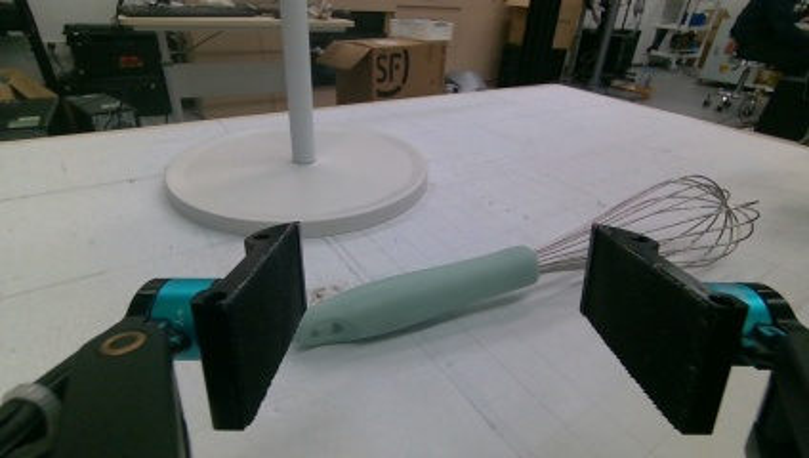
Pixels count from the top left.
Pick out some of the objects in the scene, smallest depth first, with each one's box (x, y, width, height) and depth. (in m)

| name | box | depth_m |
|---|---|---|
| white round stand | [166, 126, 261, 111] | 0.316 |
| green handled whisk | [294, 176, 465, 171] | 0.320 |
| cardboard box | [319, 38, 127, 67] | 1.864 |
| swivel chair | [702, 55, 59, 67] | 3.179 |

